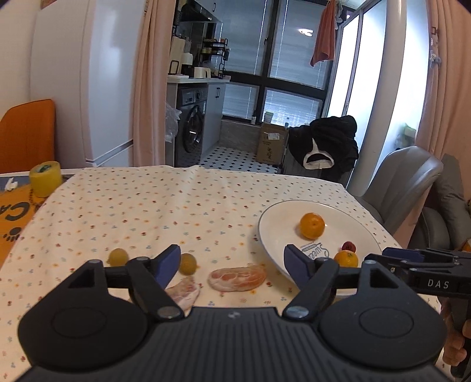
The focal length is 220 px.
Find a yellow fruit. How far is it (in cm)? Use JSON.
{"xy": [187, 268], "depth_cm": 25.1}
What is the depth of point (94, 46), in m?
0.578
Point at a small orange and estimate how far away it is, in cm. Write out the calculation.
Position in the image: (311, 224)
Edge pixels: (307, 238), (316, 213)
Span in the image = √((316 − 307)² + (238 − 213)²) = 27 px
Physical span ≈ 4.2 cm
Distance = focal length × physical span / span in the image = 220 × 4.2 / 27 = 34.2 cm
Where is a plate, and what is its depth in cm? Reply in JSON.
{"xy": [278, 230], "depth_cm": 33.6}
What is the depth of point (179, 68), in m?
1.558
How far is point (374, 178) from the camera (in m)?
1.112
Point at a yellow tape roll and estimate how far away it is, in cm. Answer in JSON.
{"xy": [51, 178], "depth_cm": 33.6}
